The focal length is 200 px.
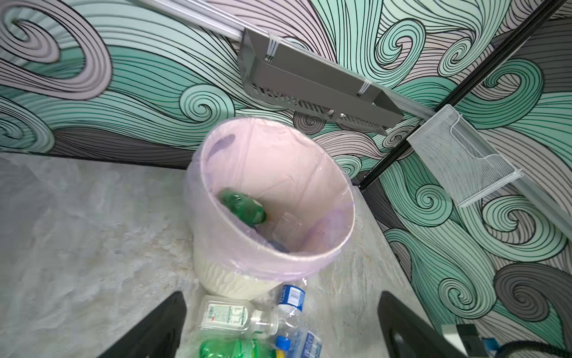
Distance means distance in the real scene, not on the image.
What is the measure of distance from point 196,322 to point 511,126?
3.086 feet

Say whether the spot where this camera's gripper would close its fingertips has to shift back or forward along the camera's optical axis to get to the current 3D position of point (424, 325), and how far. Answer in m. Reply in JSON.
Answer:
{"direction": "back", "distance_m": 0.023}

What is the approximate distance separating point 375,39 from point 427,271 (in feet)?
2.436

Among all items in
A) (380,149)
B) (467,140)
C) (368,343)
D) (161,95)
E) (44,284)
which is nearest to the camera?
(44,284)

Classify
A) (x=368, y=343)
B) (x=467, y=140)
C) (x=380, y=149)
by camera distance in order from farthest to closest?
(x=380, y=149), (x=467, y=140), (x=368, y=343)

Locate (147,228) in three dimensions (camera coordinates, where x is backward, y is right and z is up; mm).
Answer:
(-468, -314, -96)

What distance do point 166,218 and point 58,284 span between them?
200 millimetres

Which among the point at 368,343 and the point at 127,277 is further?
the point at 368,343

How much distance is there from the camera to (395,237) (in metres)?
0.848

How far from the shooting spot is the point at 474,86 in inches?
25.39

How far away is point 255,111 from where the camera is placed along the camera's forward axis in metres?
0.566

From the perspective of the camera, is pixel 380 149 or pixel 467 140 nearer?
pixel 467 140

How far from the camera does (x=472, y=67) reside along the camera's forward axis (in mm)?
632

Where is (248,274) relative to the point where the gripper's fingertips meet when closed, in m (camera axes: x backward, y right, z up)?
(-0.189, -0.046, -0.068)

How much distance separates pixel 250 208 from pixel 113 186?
1.117 feet

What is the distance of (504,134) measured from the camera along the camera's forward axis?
1.909ft

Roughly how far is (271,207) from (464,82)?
29.10 inches

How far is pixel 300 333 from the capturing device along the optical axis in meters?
0.424

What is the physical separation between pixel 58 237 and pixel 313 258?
1.636 ft

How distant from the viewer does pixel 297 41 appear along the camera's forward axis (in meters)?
0.454

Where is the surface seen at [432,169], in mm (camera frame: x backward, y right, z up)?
(-662, 497, 46)

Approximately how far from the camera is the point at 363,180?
97.4 centimetres

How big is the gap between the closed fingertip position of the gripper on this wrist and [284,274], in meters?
0.183

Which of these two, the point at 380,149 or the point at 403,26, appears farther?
the point at 380,149

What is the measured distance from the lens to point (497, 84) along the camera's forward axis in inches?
23.69

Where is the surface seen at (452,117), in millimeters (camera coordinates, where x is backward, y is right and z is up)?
(-630, 537, 195)

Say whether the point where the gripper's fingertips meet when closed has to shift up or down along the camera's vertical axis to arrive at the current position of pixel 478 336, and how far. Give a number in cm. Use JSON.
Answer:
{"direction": "down", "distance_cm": 15.9}
